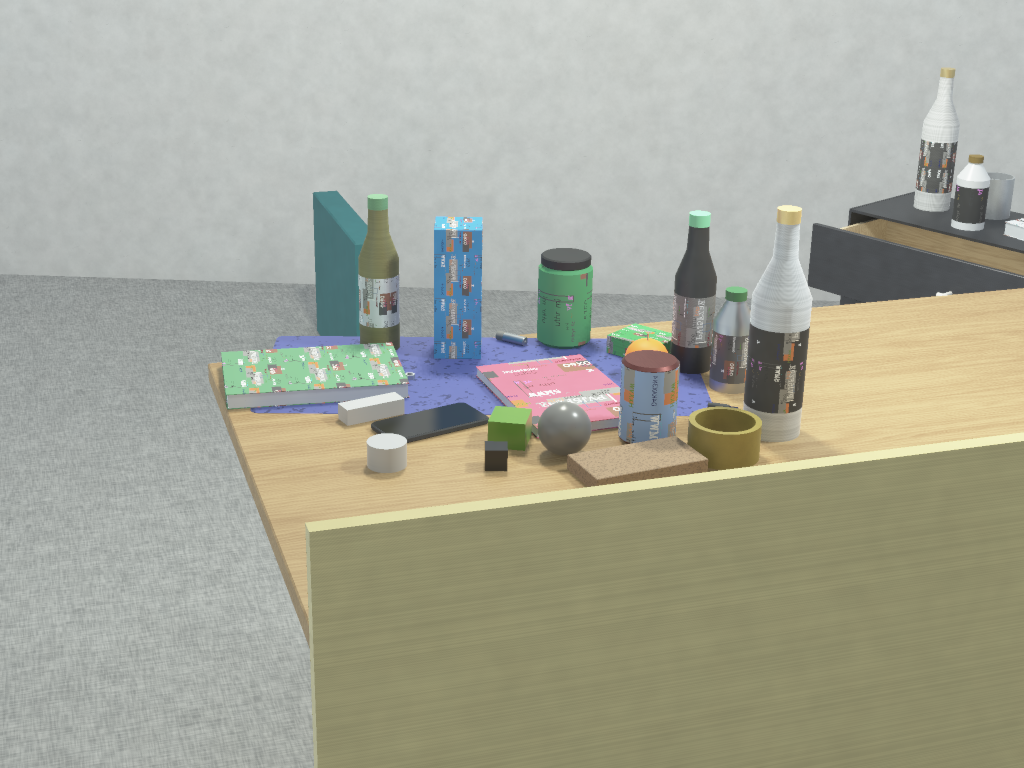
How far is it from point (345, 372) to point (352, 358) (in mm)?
57

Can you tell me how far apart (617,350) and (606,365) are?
46mm

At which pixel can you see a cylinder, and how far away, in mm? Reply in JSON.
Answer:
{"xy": [386, 453], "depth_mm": 1825}

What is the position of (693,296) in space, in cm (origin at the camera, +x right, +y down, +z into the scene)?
(25.7, -12.4, 212.7)

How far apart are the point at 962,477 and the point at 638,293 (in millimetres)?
3528

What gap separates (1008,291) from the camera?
8.425ft

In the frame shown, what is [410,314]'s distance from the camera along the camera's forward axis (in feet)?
15.938

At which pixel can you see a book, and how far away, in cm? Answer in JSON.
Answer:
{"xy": [555, 386], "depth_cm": 207.4}

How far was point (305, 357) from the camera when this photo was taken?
214.4 centimetres

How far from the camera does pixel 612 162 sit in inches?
194.26

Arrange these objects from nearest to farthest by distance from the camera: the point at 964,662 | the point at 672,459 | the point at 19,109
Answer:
1. the point at 964,662
2. the point at 672,459
3. the point at 19,109

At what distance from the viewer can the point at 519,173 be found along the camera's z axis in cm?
496.4

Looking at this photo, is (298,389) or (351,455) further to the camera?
(298,389)

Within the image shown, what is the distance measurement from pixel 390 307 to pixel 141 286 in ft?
10.106

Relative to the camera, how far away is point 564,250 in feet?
7.419

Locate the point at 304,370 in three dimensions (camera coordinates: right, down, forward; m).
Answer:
(-0.290, -0.019, 2.096)

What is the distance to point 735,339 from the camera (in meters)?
2.070

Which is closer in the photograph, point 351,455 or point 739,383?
point 351,455

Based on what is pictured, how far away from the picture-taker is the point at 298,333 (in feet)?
15.314
